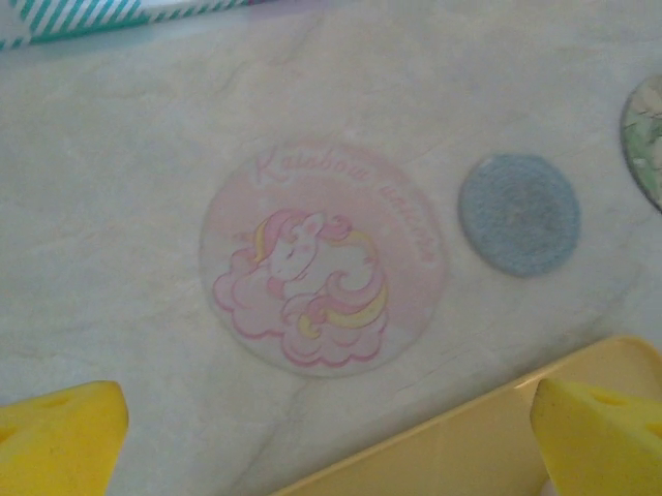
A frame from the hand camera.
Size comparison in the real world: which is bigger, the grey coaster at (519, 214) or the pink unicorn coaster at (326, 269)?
The pink unicorn coaster
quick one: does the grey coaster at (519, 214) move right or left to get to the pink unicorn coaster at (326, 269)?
Left
